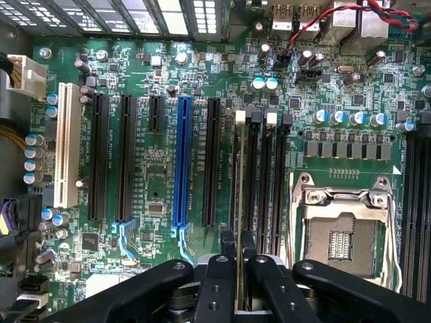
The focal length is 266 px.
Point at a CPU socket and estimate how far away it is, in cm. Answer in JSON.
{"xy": [341, 236], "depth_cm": 18.8}
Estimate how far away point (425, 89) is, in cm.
18.7
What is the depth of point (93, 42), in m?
0.192
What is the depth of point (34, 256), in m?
0.188
